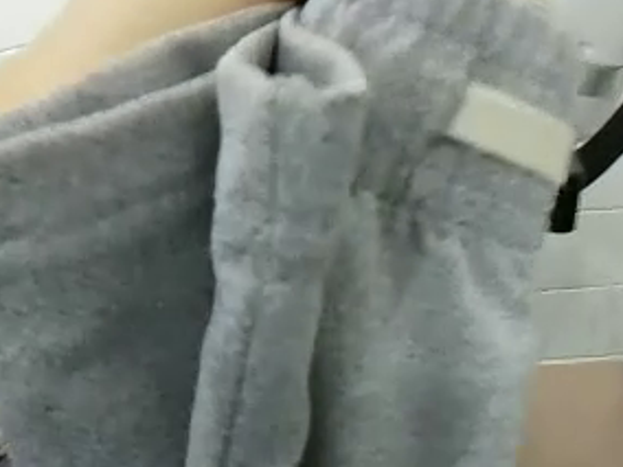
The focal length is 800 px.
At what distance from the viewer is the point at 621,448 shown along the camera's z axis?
69.3 cm

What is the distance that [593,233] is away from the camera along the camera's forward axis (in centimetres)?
171.0

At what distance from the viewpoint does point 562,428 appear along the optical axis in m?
0.73

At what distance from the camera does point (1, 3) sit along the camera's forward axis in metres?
1.69

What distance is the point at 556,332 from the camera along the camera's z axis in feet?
6.05
